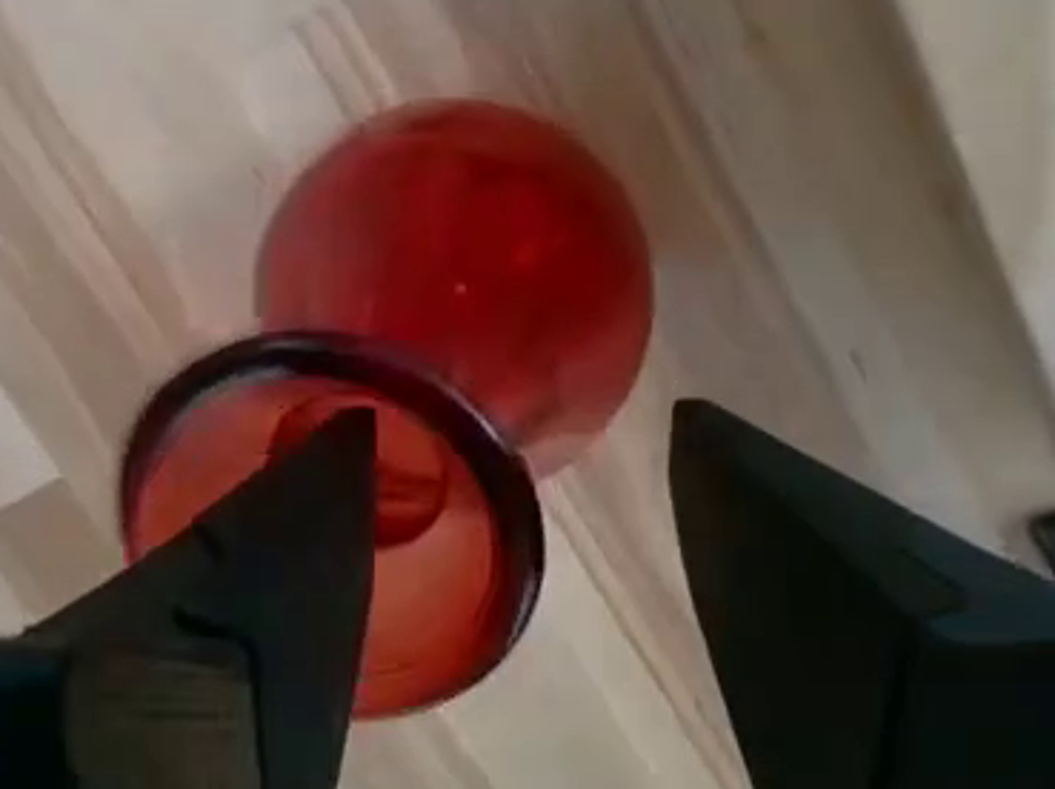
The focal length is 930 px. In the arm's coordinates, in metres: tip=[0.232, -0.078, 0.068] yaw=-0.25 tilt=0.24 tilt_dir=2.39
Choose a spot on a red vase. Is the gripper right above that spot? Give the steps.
Red vase: at (456, 287)
Where the gripper would land: (526, 442)
Offset right in the picture ≈ -0.013 m
Offset up in the picture ≈ 0.012 m
Picture right, in the arm's axes = (cos(yaw), sin(yaw)) = (cos(-0.25), sin(-0.25)) = (0.969, -0.247)
Picture up, in the arm's axes = (-sin(yaw), cos(yaw)) = (0.247, 0.969)
Move = offset right × picture right + offset up × picture up = -0.013 × (0.969, -0.247) + 0.012 × (0.247, 0.969) = (-0.010, 0.015) m
New position = tip + move = (0.232, -0.078) + (-0.010, 0.015) = (0.222, -0.063) m
Distance to move = √((-0.010)² + 0.015²) = 0.018 m
Lined up (within 0.02 m)? 0.018 < 0.02, so yes
